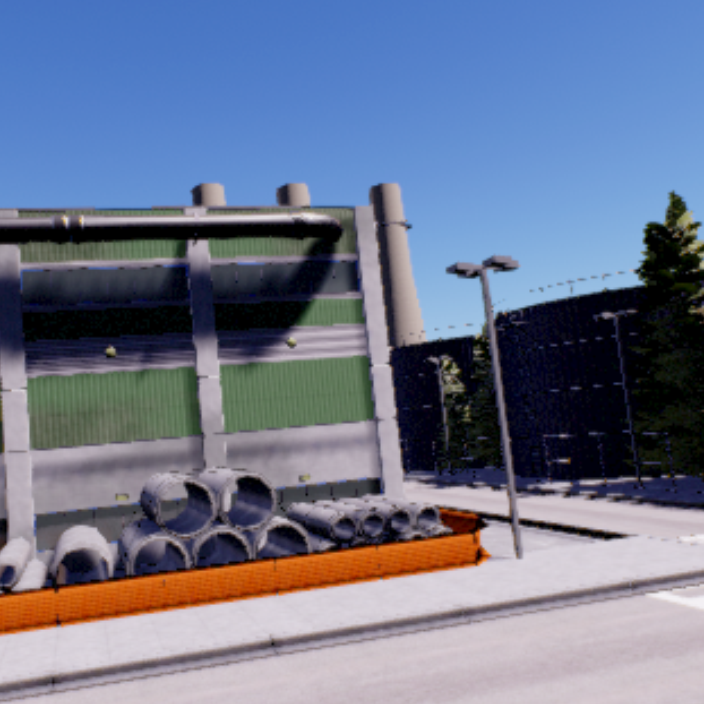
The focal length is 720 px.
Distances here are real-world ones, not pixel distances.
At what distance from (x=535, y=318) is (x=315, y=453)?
88.2 feet

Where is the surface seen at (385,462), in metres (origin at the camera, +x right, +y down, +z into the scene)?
(1.31, 5.01, 33.12)

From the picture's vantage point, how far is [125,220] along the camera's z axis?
2866 cm

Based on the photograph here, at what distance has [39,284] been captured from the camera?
28.8 metres

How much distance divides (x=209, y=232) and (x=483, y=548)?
16379mm

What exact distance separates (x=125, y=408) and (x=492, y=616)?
17262 millimetres

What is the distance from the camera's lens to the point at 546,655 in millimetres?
15785

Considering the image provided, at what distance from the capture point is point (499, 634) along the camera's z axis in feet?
56.9

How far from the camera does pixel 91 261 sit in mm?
29553

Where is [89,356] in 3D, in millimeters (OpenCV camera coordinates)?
(-11070, 205, 29037)

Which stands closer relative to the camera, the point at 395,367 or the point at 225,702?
the point at 225,702

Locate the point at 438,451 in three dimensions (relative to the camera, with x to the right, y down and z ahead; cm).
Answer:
(766, 951, 7069)

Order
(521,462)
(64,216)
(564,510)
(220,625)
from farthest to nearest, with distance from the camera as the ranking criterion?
(521,462), (564,510), (64,216), (220,625)

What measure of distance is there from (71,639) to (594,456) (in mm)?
40148

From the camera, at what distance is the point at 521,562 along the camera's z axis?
24129 mm

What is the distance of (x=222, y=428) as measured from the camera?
30.5 m

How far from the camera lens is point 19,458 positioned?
1075 inches

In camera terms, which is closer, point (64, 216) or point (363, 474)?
point (64, 216)

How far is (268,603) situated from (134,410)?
12112 mm

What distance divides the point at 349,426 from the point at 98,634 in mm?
16617

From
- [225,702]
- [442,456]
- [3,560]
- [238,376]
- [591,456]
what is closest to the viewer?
[225,702]

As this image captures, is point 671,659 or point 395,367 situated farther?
point 395,367

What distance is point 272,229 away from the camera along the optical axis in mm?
31023
